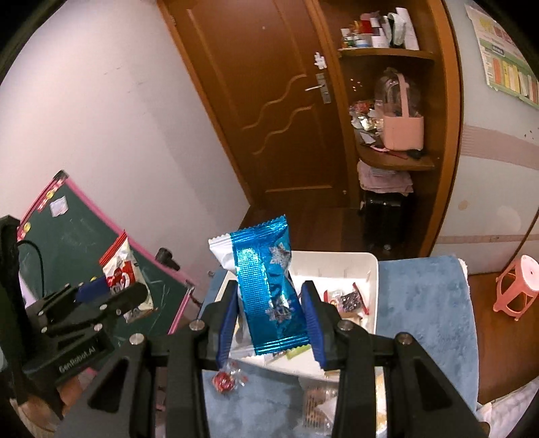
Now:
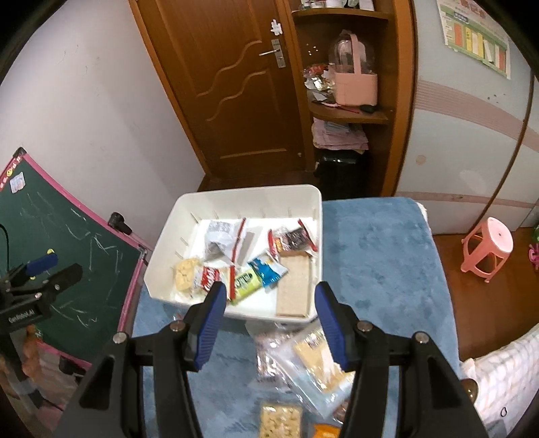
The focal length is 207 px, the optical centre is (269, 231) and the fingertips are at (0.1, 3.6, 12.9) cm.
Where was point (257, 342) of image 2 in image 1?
[309, 395]
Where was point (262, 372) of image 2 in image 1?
[309, 419]
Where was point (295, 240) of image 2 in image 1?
[349, 303]
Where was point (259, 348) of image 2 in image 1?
[310, 400]
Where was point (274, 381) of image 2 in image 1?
[319, 426]
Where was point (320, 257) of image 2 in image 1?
[373, 321]
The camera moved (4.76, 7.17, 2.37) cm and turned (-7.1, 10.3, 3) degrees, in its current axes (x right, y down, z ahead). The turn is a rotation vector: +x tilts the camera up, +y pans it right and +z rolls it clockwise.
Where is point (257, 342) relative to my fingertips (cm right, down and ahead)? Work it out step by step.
In image 1: (309, 395)
Lens distortion: too large to triangulate
Depth by eye ~ 28.1 cm
Right of the camera ~ -1.9 cm
Down from the camera ~ 16.8 cm
From the fingertips = (right, down, depth) - fingertips = (-1.9, 16.8, 28.1) - (0.1, 3.6, 12.9) = (-2.0, 13.2, 15.2) cm
Between the fingers? no
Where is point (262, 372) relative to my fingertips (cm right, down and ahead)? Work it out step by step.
In image 1: (309, 419)
Lens distortion: too large to triangulate
Depth by eye ~ 25.2 cm
Right of the camera ~ -1.1 cm
Down from the camera ~ 20.8 cm
From the fingertips = (right, down, depth) - fingertips = (-1.1, 20.8, 25.2) - (0.1, 3.6, 12.9) = (-1.2, 17.2, 12.3) cm
Between the fingers? no
